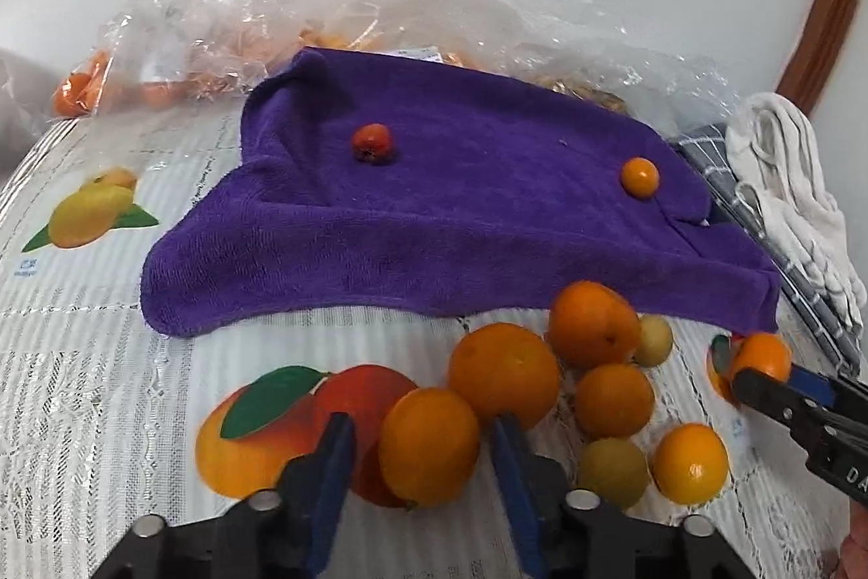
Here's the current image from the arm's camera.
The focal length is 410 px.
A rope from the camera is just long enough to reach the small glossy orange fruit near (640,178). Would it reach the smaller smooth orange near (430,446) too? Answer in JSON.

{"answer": "yes"}

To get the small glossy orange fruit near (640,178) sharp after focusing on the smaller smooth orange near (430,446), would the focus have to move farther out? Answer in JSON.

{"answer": "yes"}

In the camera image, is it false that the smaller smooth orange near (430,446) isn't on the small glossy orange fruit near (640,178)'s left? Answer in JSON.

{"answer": "yes"}

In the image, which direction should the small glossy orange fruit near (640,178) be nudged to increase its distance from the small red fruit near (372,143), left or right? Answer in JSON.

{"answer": "right"}

